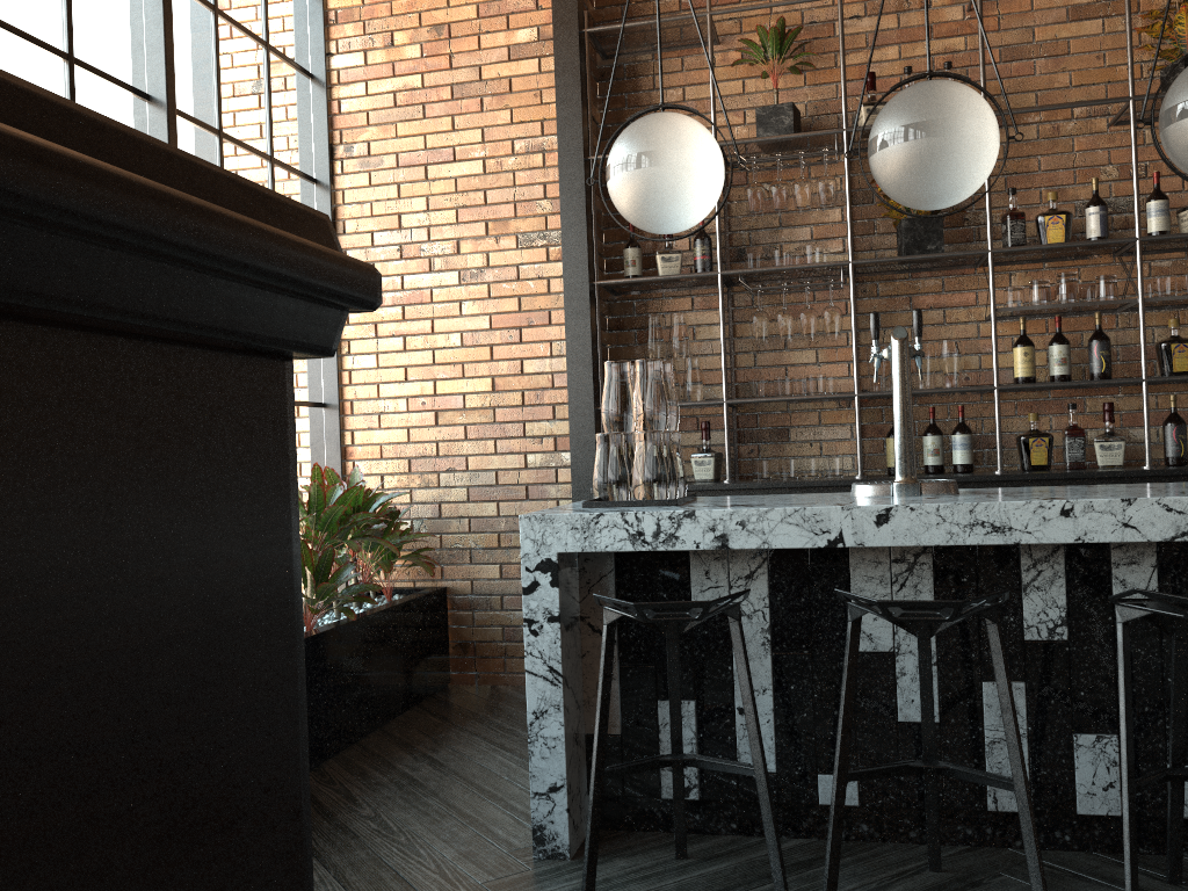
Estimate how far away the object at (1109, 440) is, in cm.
431.9
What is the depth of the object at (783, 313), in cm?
455.3
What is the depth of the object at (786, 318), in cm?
471.4
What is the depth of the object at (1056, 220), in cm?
438.0
